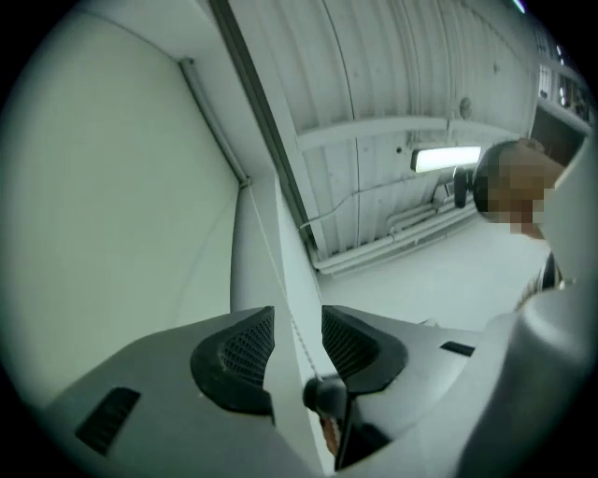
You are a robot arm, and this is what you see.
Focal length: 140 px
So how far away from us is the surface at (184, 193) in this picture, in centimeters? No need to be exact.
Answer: Around 31 cm
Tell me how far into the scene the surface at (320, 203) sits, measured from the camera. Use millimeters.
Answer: Around 1461 mm
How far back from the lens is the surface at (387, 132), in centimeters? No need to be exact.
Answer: Around 82 cm
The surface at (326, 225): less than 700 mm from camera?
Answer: No
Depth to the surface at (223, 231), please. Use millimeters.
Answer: Around 450 mm
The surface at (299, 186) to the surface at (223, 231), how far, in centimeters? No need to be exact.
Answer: Around 75 cm
